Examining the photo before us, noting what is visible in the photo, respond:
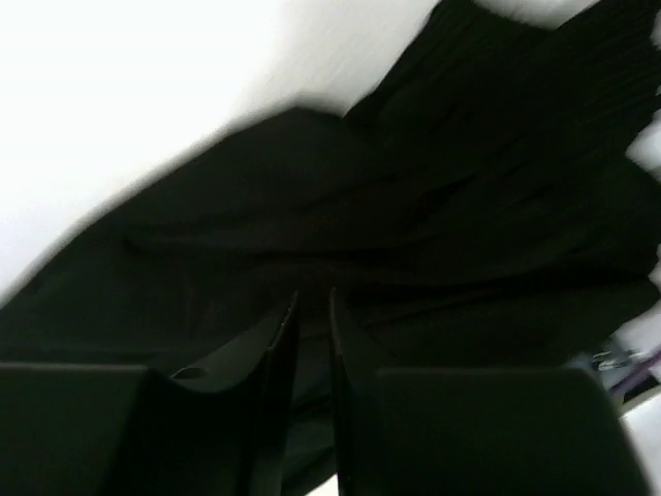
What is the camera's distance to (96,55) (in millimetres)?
173

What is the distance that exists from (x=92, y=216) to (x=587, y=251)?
26.6 cm

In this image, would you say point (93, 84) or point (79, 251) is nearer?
point (93, 84)

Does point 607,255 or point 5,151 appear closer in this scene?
point 5,151

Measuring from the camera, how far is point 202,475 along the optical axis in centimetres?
5.1

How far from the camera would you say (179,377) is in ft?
0.246

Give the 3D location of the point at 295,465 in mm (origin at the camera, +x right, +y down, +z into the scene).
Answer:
(-27, 163, 310)

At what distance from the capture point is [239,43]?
0.174 meters

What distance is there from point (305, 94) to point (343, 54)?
0.024 meters

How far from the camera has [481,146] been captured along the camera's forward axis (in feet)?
0.649

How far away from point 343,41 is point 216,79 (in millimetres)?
59

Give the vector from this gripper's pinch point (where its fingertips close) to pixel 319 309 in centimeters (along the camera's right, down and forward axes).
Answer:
(0.0, 1.5, 8.1)

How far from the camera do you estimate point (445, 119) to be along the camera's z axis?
19.1 centimetres

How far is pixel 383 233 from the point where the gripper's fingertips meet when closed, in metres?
0.078

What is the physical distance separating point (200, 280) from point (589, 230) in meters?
0.214

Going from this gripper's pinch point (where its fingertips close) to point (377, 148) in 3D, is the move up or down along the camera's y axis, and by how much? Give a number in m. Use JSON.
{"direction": "up", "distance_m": 0.067}

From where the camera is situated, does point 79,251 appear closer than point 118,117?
No

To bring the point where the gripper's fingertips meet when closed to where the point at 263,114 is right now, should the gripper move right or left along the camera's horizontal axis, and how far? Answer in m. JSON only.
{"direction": "left", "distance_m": 0.025}

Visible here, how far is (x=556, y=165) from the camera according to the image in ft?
0.667

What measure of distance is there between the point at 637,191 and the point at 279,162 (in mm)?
187

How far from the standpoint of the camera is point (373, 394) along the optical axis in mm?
33

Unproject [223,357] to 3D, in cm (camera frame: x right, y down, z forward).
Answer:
(-2.3, 2.2, 8.7)

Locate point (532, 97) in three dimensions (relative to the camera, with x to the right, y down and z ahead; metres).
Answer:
(0.095, -0.074, 0.188)

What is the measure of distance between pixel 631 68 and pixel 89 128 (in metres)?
0.252

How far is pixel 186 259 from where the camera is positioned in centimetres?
22.0
